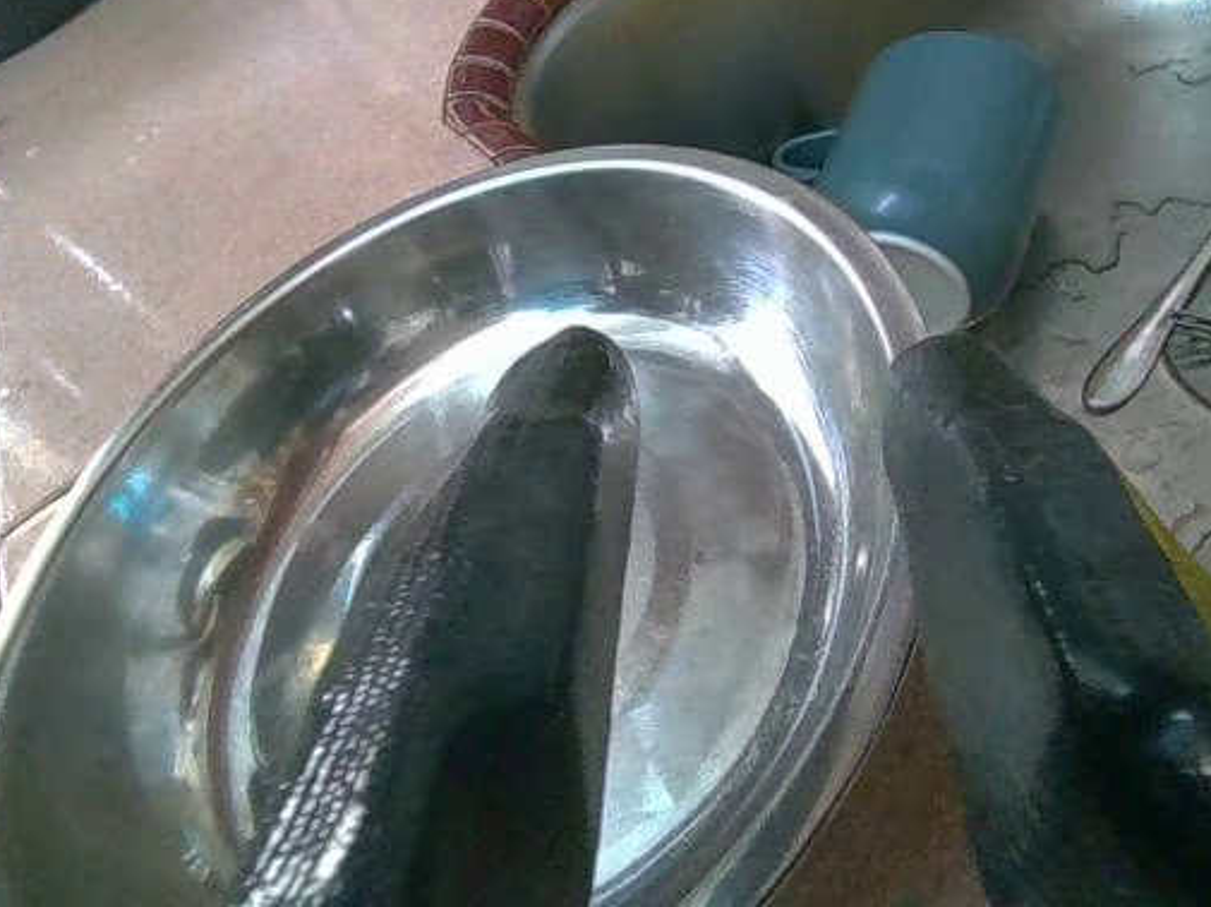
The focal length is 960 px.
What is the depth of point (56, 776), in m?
0.15
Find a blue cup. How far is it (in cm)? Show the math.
Position in the image: (934, 164)
Opposite edges: (843, 127), (1035, 216)
Apparent span = √((1035 − 843)² + (216 − 127)²) = 212 px
Actual span ≈ 7.7 cm
Distance = focal length × actual span ÷ apparent span = 960 × 7.7 ÷ 212 = 34.9 cm
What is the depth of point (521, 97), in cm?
29.6
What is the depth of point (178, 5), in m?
0.46
